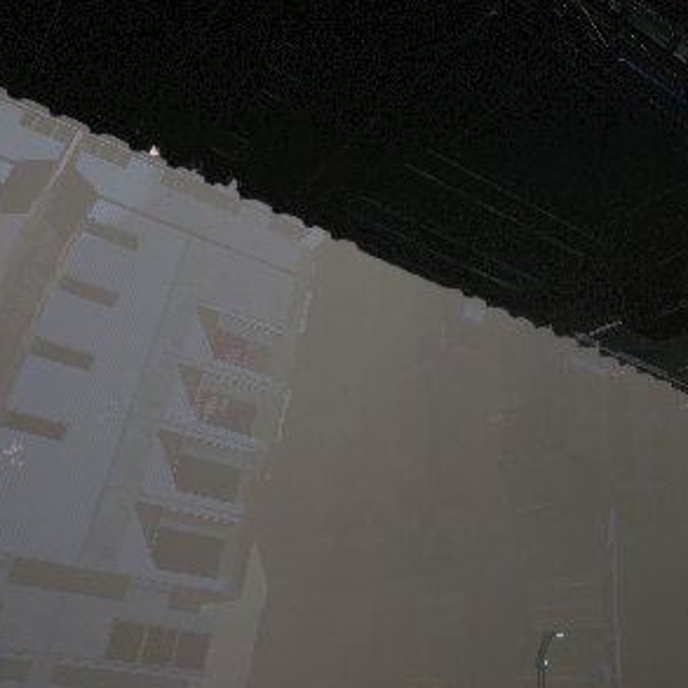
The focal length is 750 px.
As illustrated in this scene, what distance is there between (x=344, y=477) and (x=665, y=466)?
29.6 metres

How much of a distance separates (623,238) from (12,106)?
75.4 meters

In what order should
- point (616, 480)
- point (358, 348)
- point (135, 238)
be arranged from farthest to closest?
point (358, 348) → point (135, 238) → point (616, 480)

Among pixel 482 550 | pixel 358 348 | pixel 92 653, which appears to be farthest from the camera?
pixel 358 348

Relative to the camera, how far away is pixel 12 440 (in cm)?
6582

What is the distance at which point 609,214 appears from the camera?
8154mm

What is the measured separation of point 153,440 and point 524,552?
34614 mm

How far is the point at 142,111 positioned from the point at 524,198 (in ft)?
13.7

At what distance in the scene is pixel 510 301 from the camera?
34.6 ft

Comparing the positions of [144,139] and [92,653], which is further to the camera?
[92,653]

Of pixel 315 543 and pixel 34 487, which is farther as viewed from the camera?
pixel 315 543

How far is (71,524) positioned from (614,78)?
6606cm

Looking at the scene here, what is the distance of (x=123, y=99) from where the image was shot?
7.73m

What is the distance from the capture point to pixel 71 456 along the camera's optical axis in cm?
6755

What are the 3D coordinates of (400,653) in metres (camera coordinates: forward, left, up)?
(59.28, -4.62, -21.27)

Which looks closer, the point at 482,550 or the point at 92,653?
the point at 482,550

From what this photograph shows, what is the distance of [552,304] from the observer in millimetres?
10238

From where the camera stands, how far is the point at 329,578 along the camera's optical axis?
2524 inches

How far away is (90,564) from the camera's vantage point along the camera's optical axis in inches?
2612

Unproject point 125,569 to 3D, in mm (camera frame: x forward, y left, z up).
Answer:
(67501, 16359, -16662)

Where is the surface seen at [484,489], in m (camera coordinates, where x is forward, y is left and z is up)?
(55.86, -10.36, -9.93)

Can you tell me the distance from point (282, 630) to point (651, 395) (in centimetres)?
4349

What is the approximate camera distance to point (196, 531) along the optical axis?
2814 inches
